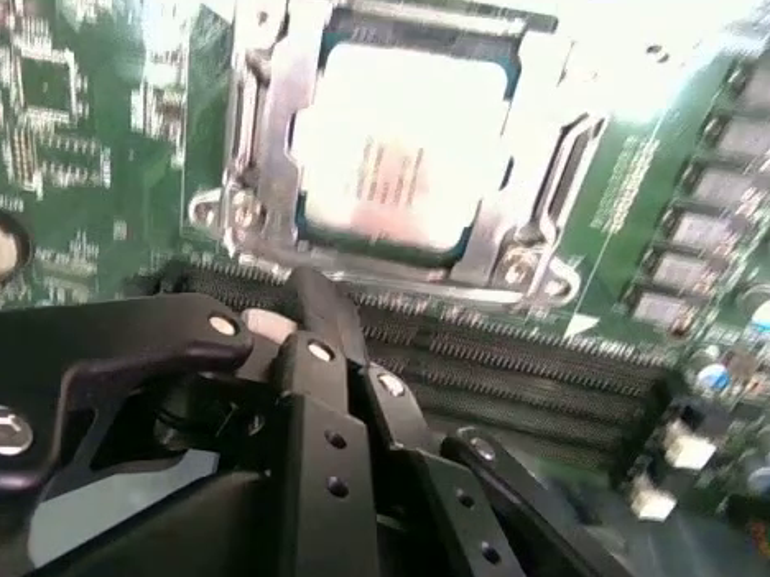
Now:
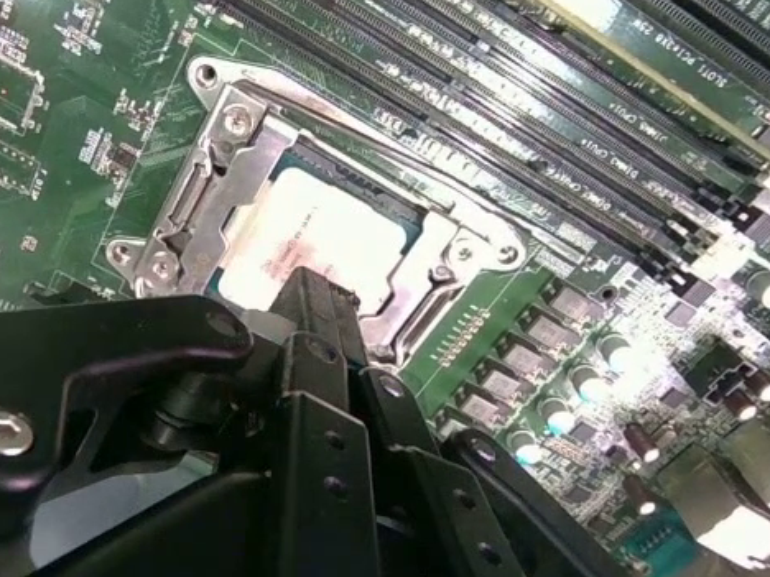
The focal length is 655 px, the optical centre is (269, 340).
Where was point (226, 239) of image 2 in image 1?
[296, 157]
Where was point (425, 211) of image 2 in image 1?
[520, 36]
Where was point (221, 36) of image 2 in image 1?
out of view
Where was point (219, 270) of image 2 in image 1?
[302, 194]
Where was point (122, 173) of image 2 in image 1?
[176, 126]
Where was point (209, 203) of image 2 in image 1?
[266, 122]
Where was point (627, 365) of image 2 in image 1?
out of view
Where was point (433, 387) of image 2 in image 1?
[609, 260]
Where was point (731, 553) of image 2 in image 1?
out of view
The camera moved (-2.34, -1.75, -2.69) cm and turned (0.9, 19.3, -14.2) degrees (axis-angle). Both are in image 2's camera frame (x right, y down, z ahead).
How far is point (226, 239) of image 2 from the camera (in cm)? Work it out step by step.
Match in image 1: (296, 157)
Lens distortion: small
Corrected for the turn = (296, 157) rotated by (-0.9, -19.3, 14.2) degrees = (118, 147)
Shift in x = 118 - 226 = -108 px
Pixels from centre = 118 - 269 = -151 px
Depth = (focal length * move right - pixels from centre * move ahead) / shift = (655 * (-2.34) - (-151) * (-2.69)) / (-108) = (-1532.7 - 406.19) / (-108) = -1938.89 / (-108) = 18.0 cm
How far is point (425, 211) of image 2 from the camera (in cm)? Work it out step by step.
Match in image 1: (520, 36)
Lens distortion: small
Corrected for the turn = (520, 36) rotated by (-0.9, -19.3, 14.2) degrees = (348, 111)
Shift in y = 111 - 211 = -100 px
Pixels from centre = 111 - 340 = -229 px
Depth = (focal length * move down - pixels from centre * move ahead) / shift = (655 * (-1.75) - (-229) * (-2.69)) / (-100) = (-1146.25 - 616.01) / (-100) = -1762.26 / (-100) = 17.6 cm
